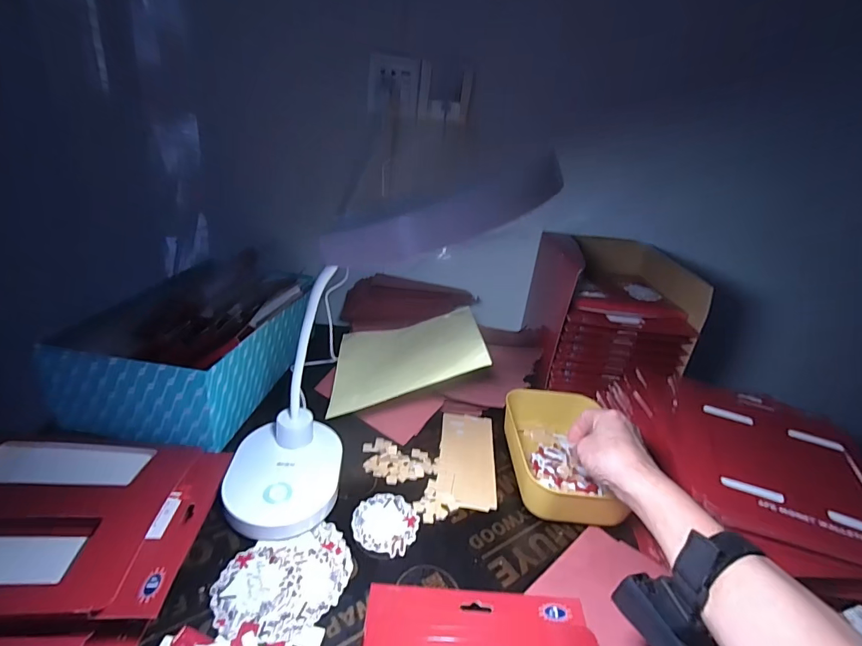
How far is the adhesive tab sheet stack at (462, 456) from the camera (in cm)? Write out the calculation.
Opposite edges: (467, 415), (467, 509)
Actual size ≈ 12.2 cm
Size in the image = 509 - 415 = 94 px
Focal length ≈ 430 px
Depth = focal length · actual size / size in the image = 430 · 12.2 / 94 = 55.8 cm
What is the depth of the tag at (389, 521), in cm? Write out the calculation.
Opposite edges: (350, 525), (419, 525)
Actual size ≈ 7.3 cm
Size in the image = 419 - 350 = 69 px
Depth = focal length · actual size / size in the image = 430 · 7.3 / 69 = 45.5 cm
